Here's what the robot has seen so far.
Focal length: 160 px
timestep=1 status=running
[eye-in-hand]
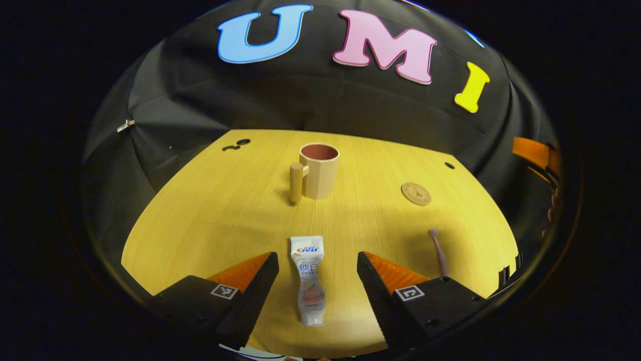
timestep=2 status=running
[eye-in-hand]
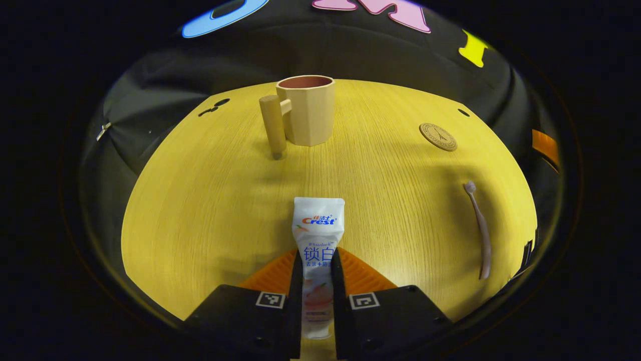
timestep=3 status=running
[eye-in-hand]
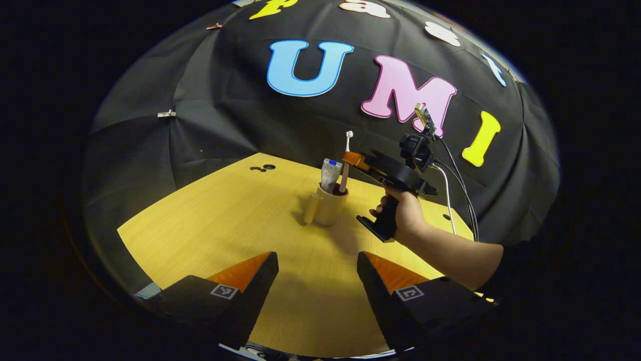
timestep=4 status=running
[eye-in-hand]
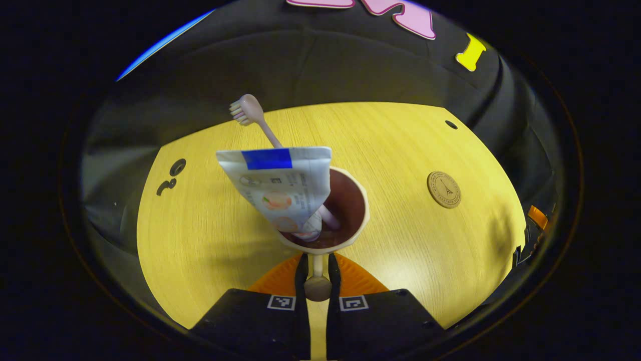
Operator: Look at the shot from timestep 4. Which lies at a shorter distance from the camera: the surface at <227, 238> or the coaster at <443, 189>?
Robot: surface at <227, 238>
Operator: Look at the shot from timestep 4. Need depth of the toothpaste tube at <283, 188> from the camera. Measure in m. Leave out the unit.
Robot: 0.070
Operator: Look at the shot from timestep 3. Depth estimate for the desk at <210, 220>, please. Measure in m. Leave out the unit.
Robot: 0.299
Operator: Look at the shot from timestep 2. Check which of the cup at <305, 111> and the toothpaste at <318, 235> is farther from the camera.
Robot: cup
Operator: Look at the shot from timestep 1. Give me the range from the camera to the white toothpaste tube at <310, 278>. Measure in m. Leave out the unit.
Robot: 0.168
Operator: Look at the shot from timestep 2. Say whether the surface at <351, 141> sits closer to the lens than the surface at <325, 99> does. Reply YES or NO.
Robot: NO
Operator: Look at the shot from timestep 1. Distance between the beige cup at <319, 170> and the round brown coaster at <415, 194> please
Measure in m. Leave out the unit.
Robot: 0.268
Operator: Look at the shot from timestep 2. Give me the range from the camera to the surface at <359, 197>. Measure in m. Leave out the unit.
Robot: 0.179
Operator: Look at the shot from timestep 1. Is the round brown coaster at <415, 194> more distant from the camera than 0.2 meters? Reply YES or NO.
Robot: YES
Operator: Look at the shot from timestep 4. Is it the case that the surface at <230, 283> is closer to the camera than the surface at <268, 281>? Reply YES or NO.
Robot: NO
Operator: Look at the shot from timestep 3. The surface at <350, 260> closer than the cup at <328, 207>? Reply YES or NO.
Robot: YES
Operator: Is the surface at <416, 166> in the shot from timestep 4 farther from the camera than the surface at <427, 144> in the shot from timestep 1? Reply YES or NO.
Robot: NO
